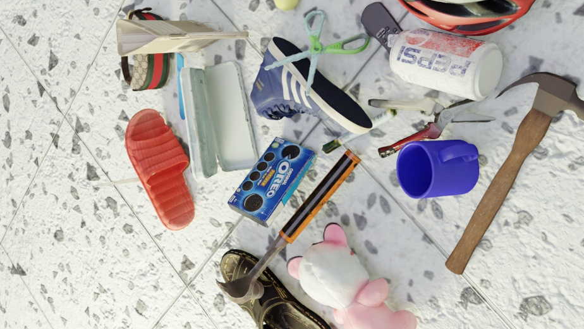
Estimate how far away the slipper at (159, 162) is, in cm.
112.9
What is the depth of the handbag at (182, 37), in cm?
99.6
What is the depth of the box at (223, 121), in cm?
105.9
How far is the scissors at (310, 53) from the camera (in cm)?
90.5
